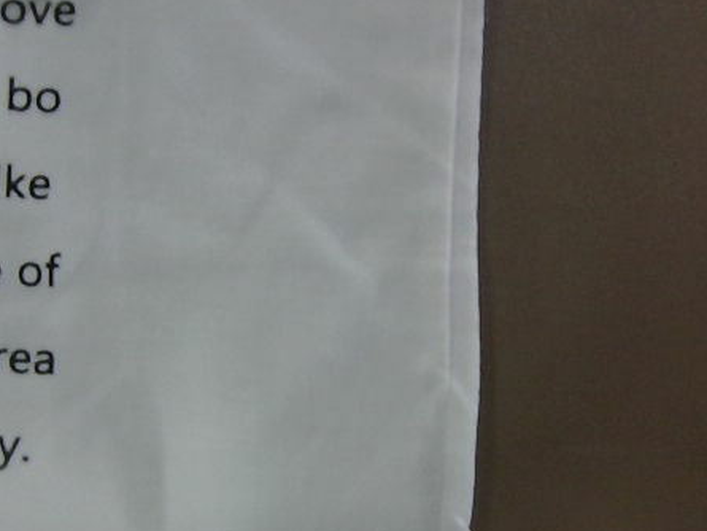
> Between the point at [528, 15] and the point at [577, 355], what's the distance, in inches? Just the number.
3.3
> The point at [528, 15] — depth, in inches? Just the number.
7.3
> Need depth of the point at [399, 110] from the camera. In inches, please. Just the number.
7.2
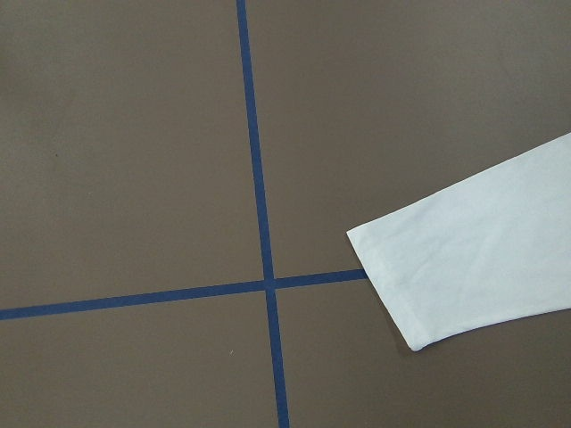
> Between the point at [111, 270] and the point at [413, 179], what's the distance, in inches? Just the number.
12.6
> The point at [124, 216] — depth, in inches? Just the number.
16.7
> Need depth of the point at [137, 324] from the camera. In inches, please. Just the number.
15.9
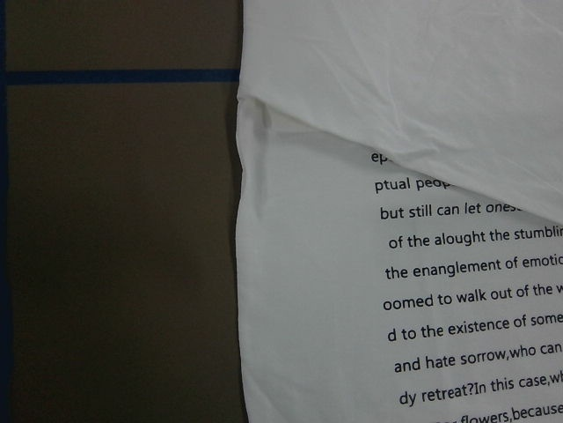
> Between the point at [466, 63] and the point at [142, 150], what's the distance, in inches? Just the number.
10.5
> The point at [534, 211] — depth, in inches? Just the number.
12.9
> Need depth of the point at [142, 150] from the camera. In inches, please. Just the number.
11.3
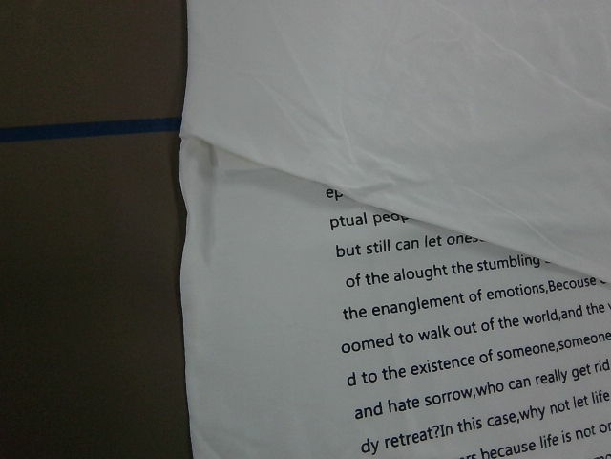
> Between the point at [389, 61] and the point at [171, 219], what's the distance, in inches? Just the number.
8.3
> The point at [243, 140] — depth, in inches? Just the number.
12.6
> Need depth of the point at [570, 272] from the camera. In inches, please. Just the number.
14.1
